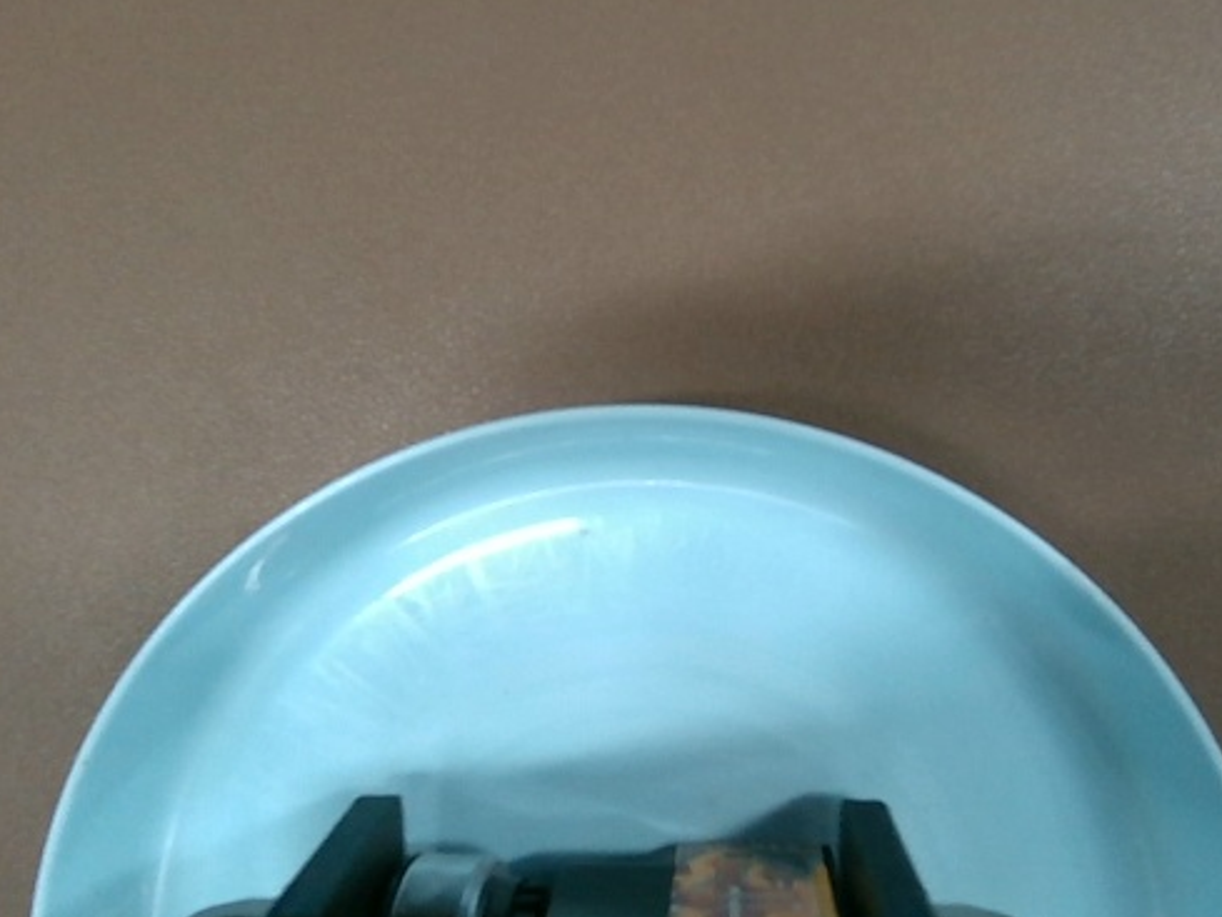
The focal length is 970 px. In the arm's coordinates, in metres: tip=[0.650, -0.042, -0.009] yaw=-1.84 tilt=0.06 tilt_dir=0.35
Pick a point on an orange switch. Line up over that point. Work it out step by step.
Orange switch: pixel (735, 905)
Going straight down, the gripper lands at: (619, 871)
Offset right in the picture ≈ 0.019 m
Offset up in the picture ≈ 0.007 m, ignoring height (the point only appears below the landing spot because of the viewpoint)
Picture right, in the arm's axes = (cos(yaw), sin(yaw)) = (cos(-1.84), sin(-1.84)) = (-0.266, -0.964)
Picture up, in the arm's axes = (-sin(yaw), cos(yaw)) = (0.964, -0.266)
Move = offset right × picture right + offset up × picture up = 0.019 × (-0.266, -0.964) + 0.007 × (0.964, -0.266) = (0.002, -0.020) m
Target = tip + move = (0.650, -0.042) + (0.002, -0.020) = (0.652, -0.062) m
Length of the move = √(0.002² + (-0.020)²) = 0.02010 m
Lined up before moving (within 0.02 m)? 0.02010 ≥ 0.02, so no
